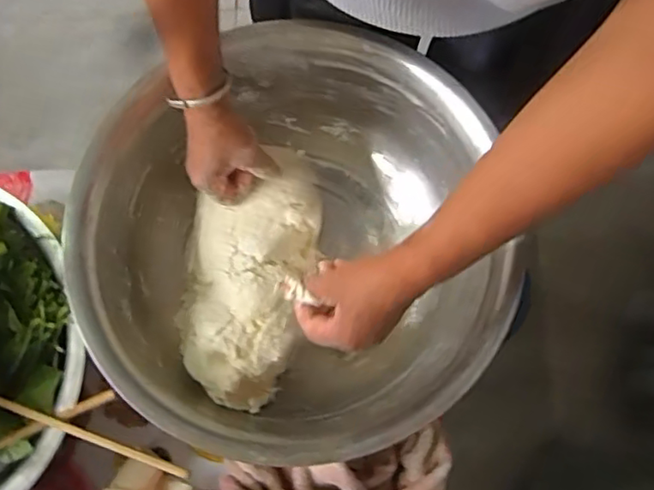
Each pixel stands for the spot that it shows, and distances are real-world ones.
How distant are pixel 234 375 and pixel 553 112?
33.9cm

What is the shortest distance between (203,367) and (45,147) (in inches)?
39.11

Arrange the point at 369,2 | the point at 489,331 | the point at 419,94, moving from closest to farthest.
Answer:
the point at 369,2 < the point at 489,331 < the point at 419,94

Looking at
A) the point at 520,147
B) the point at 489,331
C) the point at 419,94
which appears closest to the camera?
the point at 520,147

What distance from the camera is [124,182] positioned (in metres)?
0.593

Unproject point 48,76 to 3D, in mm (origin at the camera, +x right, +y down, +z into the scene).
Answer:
(-668, -402, 1388)

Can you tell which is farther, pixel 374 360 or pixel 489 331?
pixel 374 360

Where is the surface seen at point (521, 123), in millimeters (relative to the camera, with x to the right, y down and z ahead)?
(122, -77, 411)

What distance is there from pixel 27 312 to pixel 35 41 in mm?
1135

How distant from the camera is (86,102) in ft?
4.446

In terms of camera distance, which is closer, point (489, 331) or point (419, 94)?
point (489, 331)

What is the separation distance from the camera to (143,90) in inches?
22.97

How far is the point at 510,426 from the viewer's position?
3.882 feet

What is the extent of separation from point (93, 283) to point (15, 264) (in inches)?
3.18

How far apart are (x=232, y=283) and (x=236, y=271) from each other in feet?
0.044

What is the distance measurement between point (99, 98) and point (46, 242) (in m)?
0.930

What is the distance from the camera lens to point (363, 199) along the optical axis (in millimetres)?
689

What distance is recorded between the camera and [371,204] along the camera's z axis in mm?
687

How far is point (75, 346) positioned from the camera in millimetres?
523

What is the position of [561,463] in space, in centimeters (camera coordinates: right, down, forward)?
(40.9, 39.0, 111.9)

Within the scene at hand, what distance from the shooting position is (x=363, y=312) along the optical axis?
0.465 meters

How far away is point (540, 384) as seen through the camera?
1.214 metres

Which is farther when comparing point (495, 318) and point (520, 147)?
point (495, 318)
